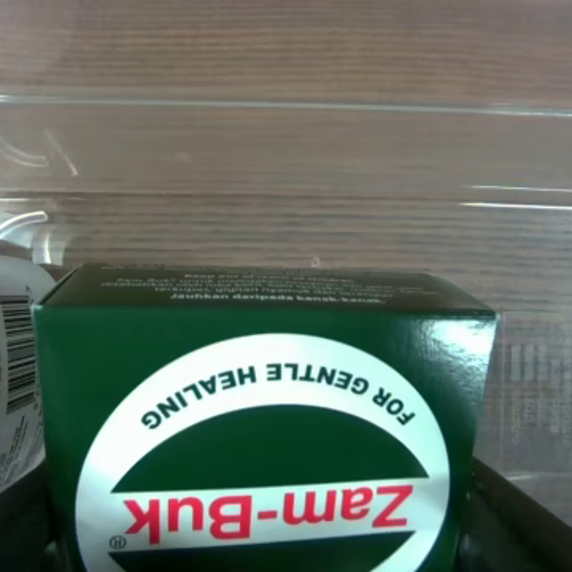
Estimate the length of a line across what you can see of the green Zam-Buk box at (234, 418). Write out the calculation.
True size: about 6.1 cm
Endpoints: (45, 418), (475, 418)
Size in the image = 475 - 45 = 430 px
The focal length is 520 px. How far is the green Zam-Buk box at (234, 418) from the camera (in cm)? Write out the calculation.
Depth = focal length * true size / size in the image = 520 * 6.1 / 430 = 7.4 cm
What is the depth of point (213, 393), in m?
0.07
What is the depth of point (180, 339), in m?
0.07
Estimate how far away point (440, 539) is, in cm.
8.0
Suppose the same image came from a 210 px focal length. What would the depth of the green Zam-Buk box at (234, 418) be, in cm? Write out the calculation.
Depth = focal length * true size / size in the image = 210 * 6.1 / 430 = 3.0 cm
